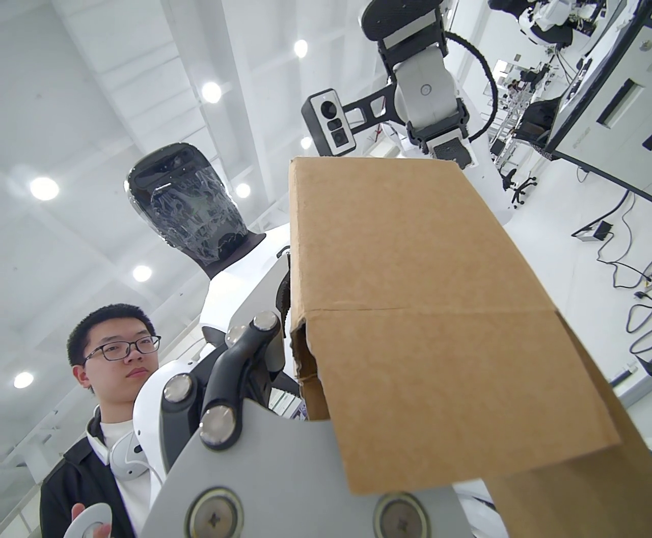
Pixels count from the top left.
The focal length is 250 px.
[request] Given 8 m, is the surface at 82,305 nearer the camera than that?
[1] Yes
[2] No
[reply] [1] Yes
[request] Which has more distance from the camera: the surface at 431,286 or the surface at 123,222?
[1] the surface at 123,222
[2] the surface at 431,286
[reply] [1] the surface at 123,222
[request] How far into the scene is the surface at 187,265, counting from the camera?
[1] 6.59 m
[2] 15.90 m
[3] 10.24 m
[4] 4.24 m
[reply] [4] 4.24 m
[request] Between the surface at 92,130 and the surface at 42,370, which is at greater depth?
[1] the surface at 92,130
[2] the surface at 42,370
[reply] [2] the surface at 42,370
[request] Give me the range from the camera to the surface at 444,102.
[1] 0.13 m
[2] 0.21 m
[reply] [2] 0.21 m
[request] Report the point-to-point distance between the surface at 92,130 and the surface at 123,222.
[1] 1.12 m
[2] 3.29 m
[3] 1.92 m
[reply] [1] 1.12 m
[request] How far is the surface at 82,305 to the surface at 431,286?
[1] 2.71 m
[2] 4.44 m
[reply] [2] 4.44 m
